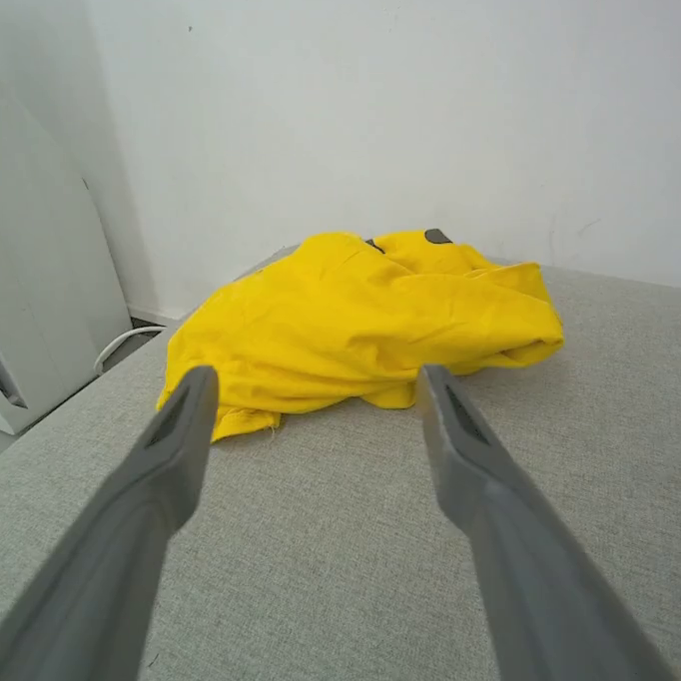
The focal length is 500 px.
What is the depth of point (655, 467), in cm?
24.1
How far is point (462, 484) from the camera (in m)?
0.08
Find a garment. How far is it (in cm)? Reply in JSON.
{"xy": [318, 333], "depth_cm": 27.8}
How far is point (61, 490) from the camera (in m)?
0.28
